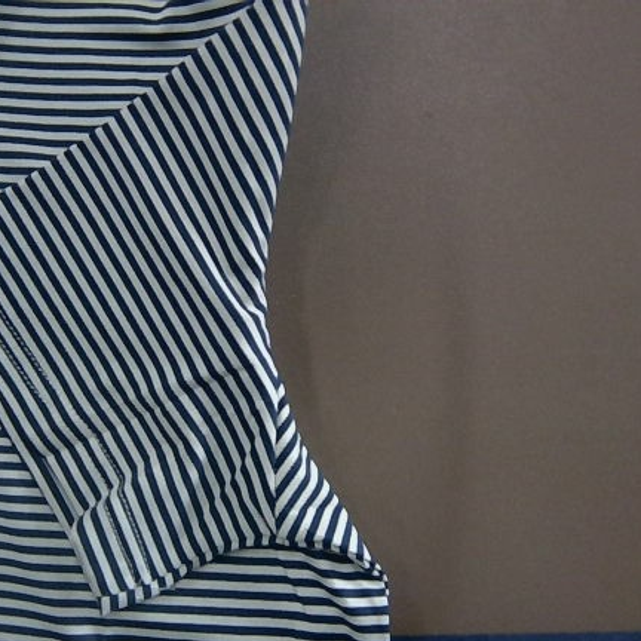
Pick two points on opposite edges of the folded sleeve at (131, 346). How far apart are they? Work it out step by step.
True size: about 18.3 cm
Edges: (105, 123), (161, 593)
Size in pixels = sqrt((161 - 105)^2 + (593 - 123)^2) = 473 px
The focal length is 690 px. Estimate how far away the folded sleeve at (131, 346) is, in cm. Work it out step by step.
Distance = focal length * true size / size in pixels = 690 * 18.3 / 473 = 26.7 cm
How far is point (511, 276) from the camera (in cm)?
26.0
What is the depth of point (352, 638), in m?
0.249
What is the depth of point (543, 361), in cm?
25.8
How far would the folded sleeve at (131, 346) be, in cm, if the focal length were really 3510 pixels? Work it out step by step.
Distance = focal length * true size / size in pixels = 3510 * 18.3 / 473 = 135.8 cm
